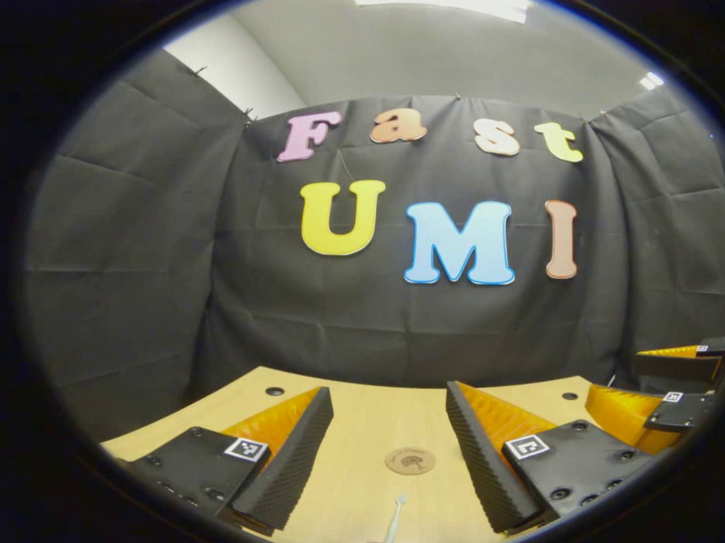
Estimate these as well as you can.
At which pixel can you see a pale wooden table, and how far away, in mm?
<366, 409>, 560 mm
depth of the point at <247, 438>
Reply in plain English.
Close to 75 mm.
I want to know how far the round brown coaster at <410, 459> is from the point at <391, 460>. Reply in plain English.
Around 37 mm, point to point.
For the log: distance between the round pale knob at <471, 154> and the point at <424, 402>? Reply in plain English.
I don't see any round pale knob in this image.
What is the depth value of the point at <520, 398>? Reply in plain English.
Maybe 552 mm.
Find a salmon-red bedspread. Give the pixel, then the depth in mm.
I can't tell, because I don't see any salmon-red bedspread.
